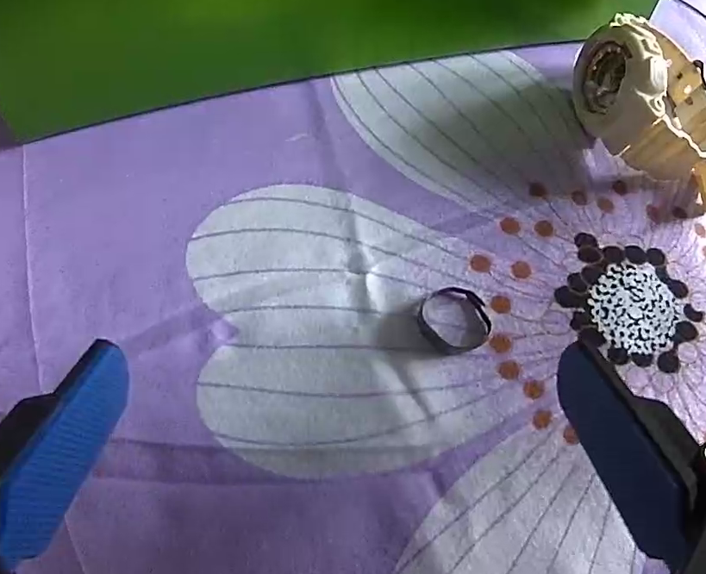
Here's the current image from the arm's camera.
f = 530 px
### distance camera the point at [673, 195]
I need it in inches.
6.6 inches

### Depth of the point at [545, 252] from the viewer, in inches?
6.3 inches

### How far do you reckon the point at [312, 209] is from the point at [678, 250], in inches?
5.0 inches

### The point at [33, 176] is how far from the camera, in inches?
6.4 inches

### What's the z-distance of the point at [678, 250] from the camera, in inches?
6.3 inches

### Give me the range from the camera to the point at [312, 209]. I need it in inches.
6.4 inches

